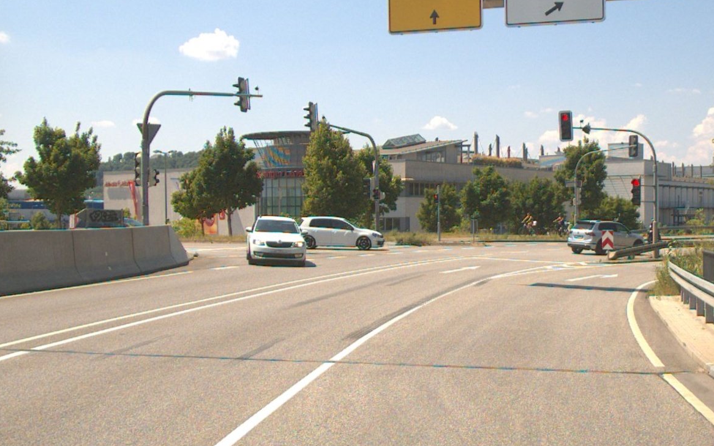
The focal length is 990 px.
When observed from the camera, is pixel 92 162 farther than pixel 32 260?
Yes

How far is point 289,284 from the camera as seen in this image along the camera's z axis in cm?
2422

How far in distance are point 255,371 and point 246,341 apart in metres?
2.84

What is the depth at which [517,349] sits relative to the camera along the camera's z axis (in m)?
12.7

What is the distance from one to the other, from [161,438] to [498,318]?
1028 cm

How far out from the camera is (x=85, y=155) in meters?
72.7

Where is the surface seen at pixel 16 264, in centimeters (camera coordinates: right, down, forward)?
(-679, 80, 2054)

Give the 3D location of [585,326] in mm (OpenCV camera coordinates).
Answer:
(3620, 1567, 15443)

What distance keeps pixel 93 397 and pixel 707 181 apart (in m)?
25.7

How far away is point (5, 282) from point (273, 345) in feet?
30.0

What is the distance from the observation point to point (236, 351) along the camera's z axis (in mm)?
12199

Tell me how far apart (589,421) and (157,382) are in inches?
167

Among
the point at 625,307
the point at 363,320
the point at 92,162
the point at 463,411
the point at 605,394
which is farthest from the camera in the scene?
the point at 92,162

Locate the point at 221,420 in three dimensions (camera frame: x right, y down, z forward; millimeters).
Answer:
(-1038, 1465, 7791)

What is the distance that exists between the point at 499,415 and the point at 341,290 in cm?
1437

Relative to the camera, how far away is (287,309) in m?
17.7

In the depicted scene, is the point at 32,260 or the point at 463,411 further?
the point at 32,260

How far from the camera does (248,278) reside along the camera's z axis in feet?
84.9

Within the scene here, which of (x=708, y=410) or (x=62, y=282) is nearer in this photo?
(x=708, y=410)

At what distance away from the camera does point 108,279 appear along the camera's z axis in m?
24.3

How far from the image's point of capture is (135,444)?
7.00 metres

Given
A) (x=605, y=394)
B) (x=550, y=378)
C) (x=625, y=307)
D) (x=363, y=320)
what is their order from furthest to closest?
(x=625, y=307), (x=363, y=320), (x=550, y=378), (x=605, y=394)

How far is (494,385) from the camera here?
390 inches
